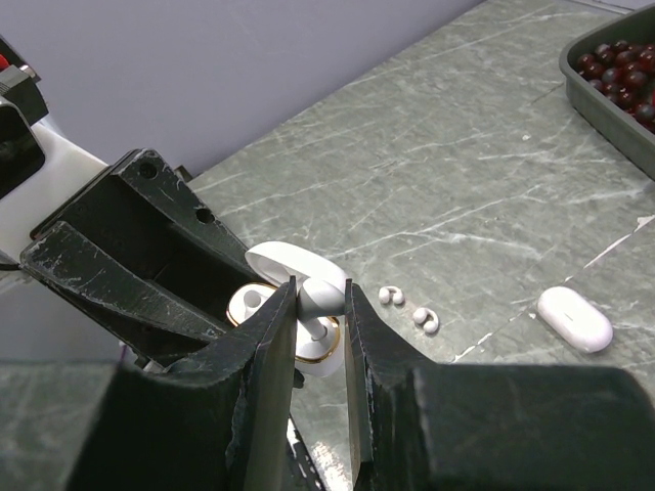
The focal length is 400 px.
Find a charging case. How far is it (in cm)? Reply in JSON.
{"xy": [276, 261], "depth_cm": 16.3}
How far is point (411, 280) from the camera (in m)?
0.456
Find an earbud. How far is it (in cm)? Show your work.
Location: (422, 314)
Opposite edges: (417, 310), (437, 329)
Apparent size = √((437 − 417)² + (329 − 310)²) = 28 px
True size ≈ 2.7 cm
Distance = focal length × true size ÷ apparent size = 400 × 2.7 ÷ 28 = 38.6 cm
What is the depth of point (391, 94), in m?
0.671
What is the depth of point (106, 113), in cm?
61.2
